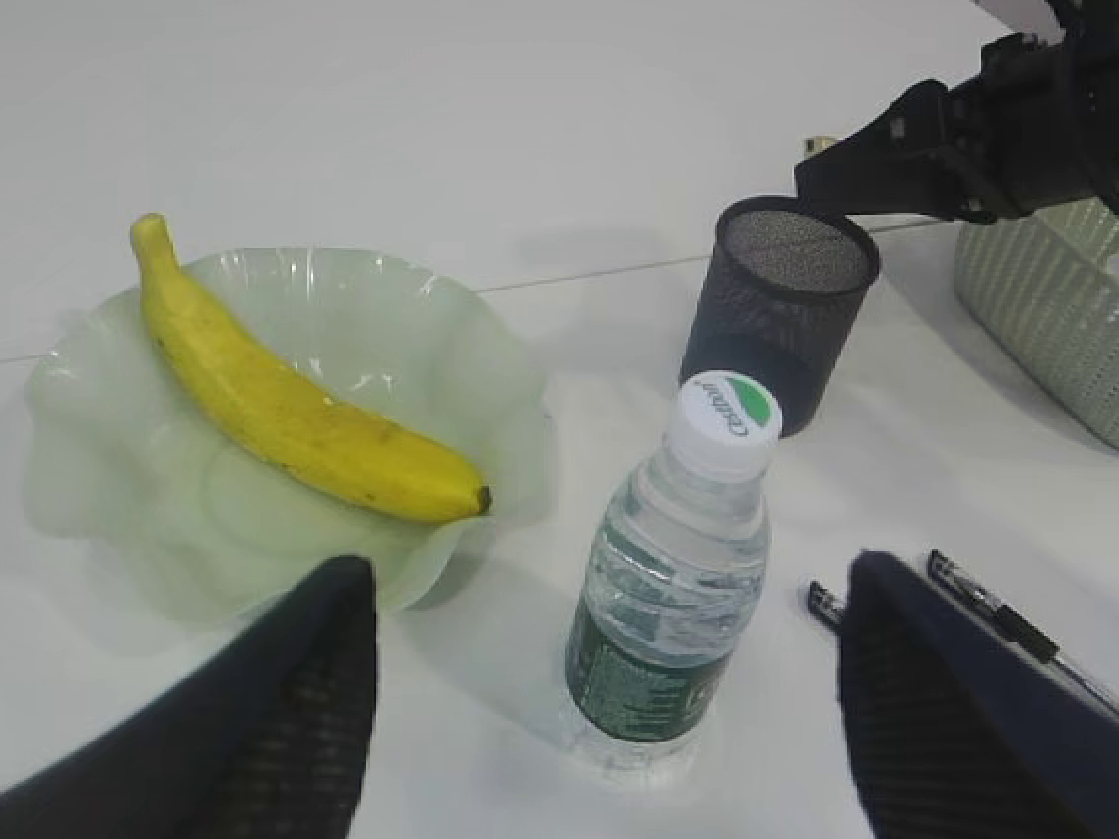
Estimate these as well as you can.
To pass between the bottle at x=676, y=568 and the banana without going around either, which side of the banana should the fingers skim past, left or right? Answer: right
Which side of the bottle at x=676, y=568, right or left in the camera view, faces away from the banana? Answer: right
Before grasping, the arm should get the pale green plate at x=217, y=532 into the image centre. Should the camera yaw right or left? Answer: left
